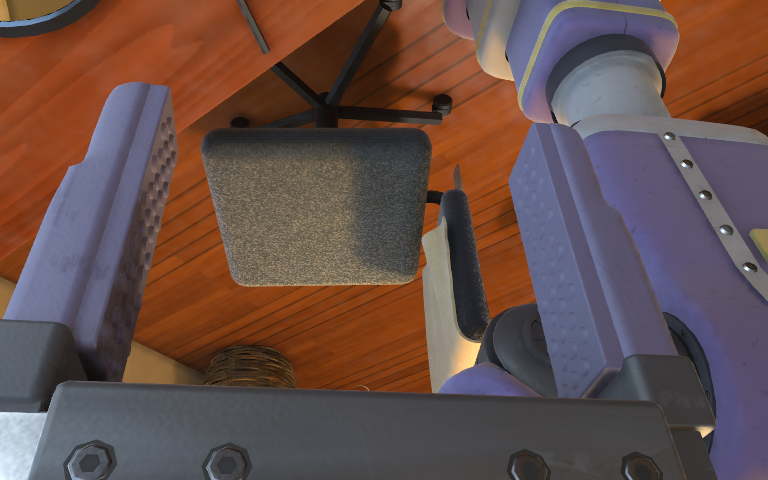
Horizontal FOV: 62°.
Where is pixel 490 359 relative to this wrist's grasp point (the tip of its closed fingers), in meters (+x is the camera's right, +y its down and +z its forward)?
(0.067, 0.089, 0.237)

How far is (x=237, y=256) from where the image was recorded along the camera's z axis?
1.363 metres

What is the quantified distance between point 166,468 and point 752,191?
525mm

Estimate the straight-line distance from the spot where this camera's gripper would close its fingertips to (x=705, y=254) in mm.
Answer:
373

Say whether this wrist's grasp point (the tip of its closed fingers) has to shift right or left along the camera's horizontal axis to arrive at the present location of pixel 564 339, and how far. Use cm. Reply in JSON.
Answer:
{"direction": "right", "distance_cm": 3.6}

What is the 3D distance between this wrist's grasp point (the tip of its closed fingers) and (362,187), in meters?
1.094

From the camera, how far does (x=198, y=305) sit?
7.680 ft

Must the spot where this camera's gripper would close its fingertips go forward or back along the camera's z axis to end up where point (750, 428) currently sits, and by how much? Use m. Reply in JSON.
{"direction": "forward", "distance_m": 0.208}

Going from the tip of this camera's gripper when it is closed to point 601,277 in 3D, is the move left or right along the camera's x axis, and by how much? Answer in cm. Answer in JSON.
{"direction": "right", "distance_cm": 4.1}

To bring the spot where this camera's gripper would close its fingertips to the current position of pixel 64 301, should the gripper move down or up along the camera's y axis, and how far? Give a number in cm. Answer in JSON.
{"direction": "down", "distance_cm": 2.9}

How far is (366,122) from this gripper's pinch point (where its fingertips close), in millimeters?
1622

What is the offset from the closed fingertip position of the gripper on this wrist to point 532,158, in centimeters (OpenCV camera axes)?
(3.5, 0.5, -0.3)

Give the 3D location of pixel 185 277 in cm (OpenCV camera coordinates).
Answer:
(-68.5, 12.9, 221.0)

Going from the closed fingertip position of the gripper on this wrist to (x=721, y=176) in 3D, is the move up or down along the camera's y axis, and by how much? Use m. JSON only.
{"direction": "up", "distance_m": 0.028}

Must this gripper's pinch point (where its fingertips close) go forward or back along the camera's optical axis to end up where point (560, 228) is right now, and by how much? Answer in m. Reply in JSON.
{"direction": "back", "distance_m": 0.018}

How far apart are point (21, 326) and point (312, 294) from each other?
7.408 ft

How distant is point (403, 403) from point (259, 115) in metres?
1.688

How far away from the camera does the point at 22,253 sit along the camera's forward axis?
2076 millimetres

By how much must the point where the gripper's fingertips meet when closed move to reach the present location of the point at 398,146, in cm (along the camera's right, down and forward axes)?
(3.2, -14.9, 103.4)

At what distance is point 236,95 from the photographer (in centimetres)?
163.8
